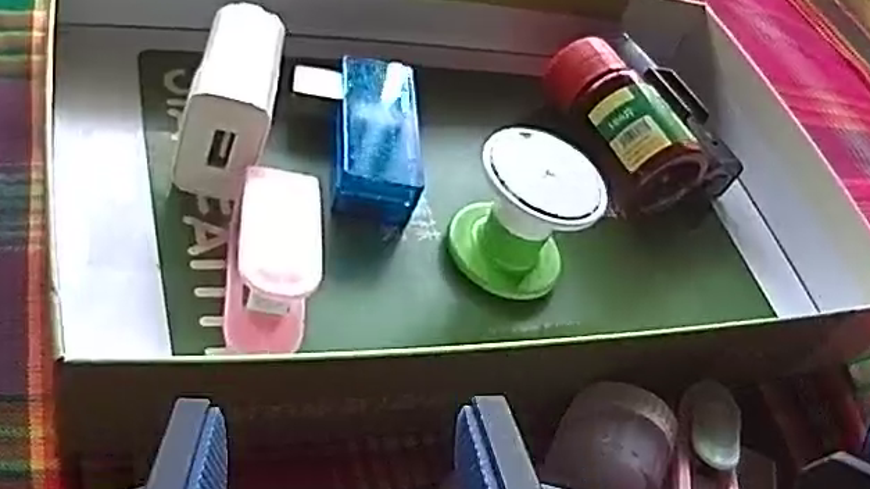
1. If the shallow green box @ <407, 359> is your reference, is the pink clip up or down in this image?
Up.
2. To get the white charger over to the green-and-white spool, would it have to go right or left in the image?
Right.
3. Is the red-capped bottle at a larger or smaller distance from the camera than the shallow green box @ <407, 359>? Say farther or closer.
Farther.
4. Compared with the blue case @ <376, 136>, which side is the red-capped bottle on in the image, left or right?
Right.
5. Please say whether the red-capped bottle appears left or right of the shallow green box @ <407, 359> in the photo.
Right.
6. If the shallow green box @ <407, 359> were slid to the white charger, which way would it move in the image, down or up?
Up.
